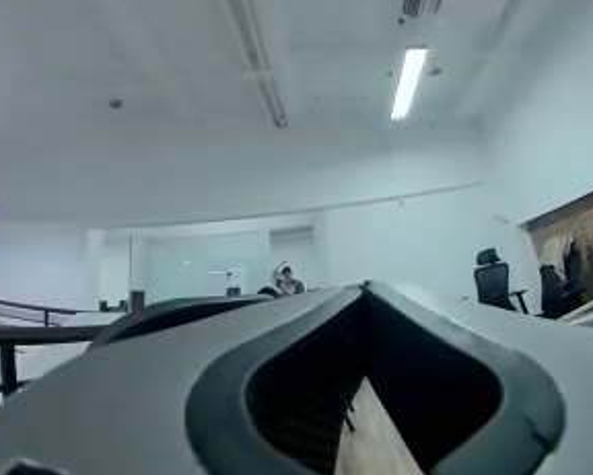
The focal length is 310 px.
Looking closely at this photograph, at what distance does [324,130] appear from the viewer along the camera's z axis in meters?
3.895

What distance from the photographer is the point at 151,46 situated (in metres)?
2.643

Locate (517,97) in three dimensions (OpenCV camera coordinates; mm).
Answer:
(2398, -1401, 2561)

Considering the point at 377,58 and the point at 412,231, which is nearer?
the point at 377,58

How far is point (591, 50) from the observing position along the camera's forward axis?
141.7 centimetres

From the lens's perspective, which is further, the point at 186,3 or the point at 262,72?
the point at 262,72

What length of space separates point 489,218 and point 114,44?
4697 millimetres

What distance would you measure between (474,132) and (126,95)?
4.569 m

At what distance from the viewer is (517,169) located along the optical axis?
2942 millimetres

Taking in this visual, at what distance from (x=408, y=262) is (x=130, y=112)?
404.2cm

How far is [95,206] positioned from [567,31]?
584.5 centimetres

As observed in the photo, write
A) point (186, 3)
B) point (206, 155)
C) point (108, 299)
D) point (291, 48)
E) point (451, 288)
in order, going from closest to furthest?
1. point (186, 3)
2. point (291, 48)
3. point (451, 288)
4. point (206, 155)
5. point (108, 299)

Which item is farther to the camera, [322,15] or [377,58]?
[377,58]

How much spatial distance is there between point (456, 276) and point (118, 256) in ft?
16.795

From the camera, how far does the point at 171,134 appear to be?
4.120m

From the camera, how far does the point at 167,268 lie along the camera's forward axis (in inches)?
216.68

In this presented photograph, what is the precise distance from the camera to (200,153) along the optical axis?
4.070 metres

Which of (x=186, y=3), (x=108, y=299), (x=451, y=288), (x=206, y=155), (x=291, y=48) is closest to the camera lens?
(x=186, y=3)

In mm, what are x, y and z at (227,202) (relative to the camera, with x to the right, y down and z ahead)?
(-869, -415, 4001)

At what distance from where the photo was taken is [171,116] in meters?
4.019

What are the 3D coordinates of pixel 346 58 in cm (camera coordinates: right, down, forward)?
(47.3, -184.8, 283.3)

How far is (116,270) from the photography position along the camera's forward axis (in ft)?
17.151

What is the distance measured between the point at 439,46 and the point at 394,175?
1.733 m
